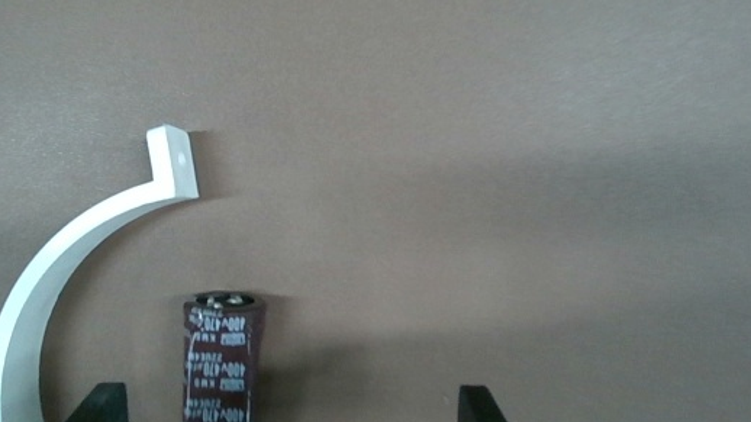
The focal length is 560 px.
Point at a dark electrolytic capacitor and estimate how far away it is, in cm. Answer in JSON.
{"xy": [225, 321], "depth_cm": 18.9}
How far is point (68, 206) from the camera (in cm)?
21.7
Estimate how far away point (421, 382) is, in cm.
21.7
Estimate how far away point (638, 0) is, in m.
0.205
